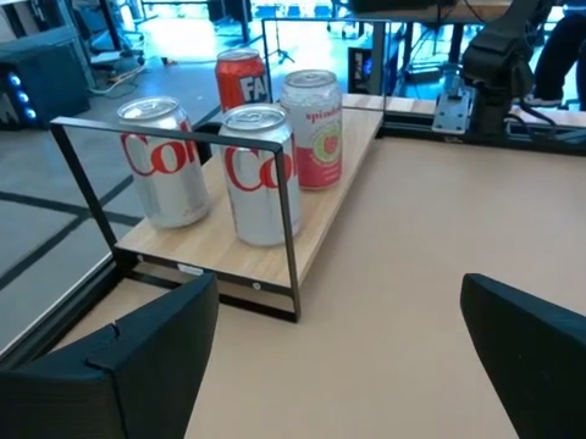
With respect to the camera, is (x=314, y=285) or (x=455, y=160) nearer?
(x=314, y=285)

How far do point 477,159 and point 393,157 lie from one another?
124 mm

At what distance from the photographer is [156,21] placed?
4.422 meters

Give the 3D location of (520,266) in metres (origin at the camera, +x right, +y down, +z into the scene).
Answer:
(0.240, 0.050, 0.408)

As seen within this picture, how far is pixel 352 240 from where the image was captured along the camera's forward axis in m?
0.456

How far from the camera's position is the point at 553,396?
0.235 ft

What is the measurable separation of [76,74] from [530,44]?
10.010 feet

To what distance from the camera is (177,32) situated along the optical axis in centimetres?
415.0

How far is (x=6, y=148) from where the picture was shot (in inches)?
98.33

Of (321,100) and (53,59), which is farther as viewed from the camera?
(53,59)

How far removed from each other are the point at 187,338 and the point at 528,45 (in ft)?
2.120

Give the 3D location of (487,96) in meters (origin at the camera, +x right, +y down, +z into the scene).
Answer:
(0.290, -0.183, 0.579)

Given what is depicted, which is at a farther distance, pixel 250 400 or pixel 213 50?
pixel 213 50

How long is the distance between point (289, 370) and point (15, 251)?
5.893 feet

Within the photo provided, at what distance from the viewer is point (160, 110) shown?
35.9 centimetres

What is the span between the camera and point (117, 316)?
1.271 ft

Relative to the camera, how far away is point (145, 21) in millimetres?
4249
